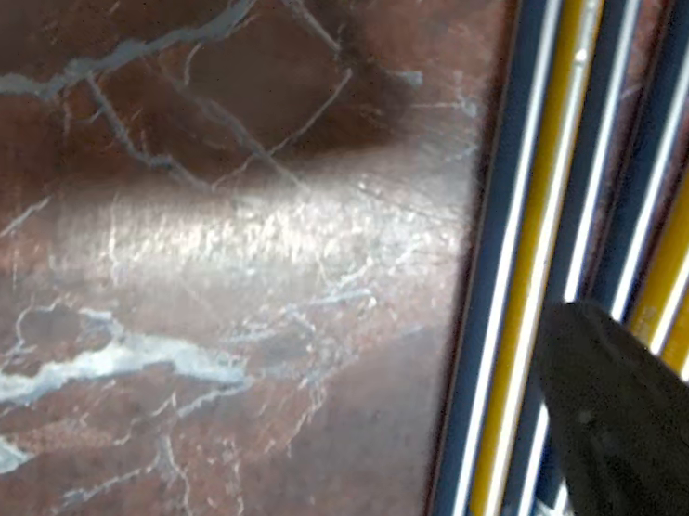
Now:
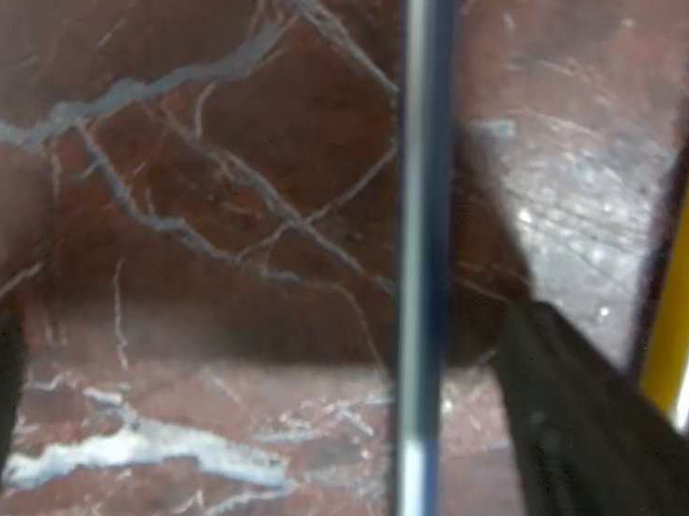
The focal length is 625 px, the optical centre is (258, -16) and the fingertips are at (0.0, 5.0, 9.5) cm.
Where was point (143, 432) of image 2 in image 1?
[128, 344]
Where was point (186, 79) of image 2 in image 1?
[178, 39]
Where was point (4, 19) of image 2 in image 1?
out of view
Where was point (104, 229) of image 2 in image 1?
[105, 166]
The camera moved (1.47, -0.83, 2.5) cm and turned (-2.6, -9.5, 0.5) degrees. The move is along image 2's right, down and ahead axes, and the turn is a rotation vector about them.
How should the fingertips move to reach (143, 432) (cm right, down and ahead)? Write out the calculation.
Same point in image 1: (128, 344)
Lens distortion: small
With the camera's turn undone = (128, 344) rotated by (2.6, 9.5, -0.5) degrees = (238, 301)
Shift in y = 301 - 432 = -131 px
Pixels from centre = 301 - (-16) = 317 px
Depth = (focal length * move down - pixels from centre * move ahead) / shift = (625 * (-0.83) - 317 * 2.5) / (-131) = (-518.75 - 792.5) / (-131) = -1311.25 / (-131) = 10.0 cm
Right of the camera ~ -1.8 cm
Down from the camera ~ 6.7 cm
Offset = (right, down, depth) - fingertips = (-1.8, 6.7, 10.0) - (0.0, 5.0, 9.5) = (-1.8, 1.7, 0.5) cm
If I closed now, would that point be between the fingertips? maybe
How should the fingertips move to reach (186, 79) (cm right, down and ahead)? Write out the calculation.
Same point in image 1: (178, 39)
Lens distortion: small
With the camera's turn undone = (178, 39) rotated by (2.6, 9.5, -0.5) degrees = (283, 10)
Shift in x = 283 - 186 = 97 px
Pixels from centre = 283 - 258 = 25 px
Depth = (focal length * move right - pixels from centre * move ahead) / shift = (625 * 1.47 - 25 * 2.5) / 97 = (918.75 - 62.5) / 97 = 856.25 / 97 = 8.8 cm
Right of the camera = (x - centre x) * depth / focal length = (186 - 258) * 8.8 / 625 = -1.0 cm
Down from the camera = (y - centre y) * depth / focal length = (79 - (-16)) * 8.8 / 625 = 1.3 cm
Offset = (right, down, depth) - fingertips = (-1.0, 1.3, 8.8) - (0.0, 5.0, 9.5) = (-1.0, -3.7, -0.7) cm
If I closed now, would that point be between the fingertips? no
